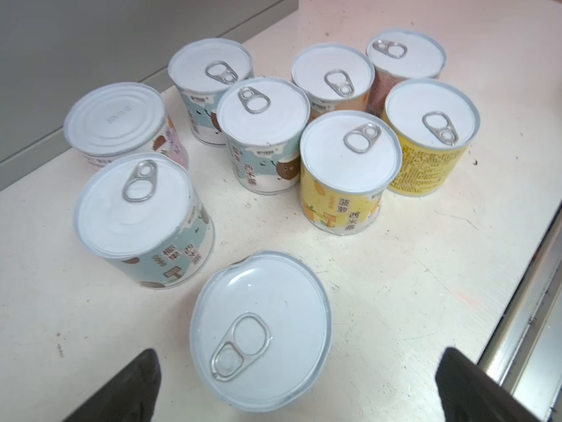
Any idea how wide the yellow can at column 432, row 116 is?

6.3 cm

Tell which is farther away: the yellow can at column 432, row 116 or the pull-tab tin at column 229, row 360.

the yellow can

I'm curious how wide the pull-tab tin at column 229, row 360 is.

2.0 cm

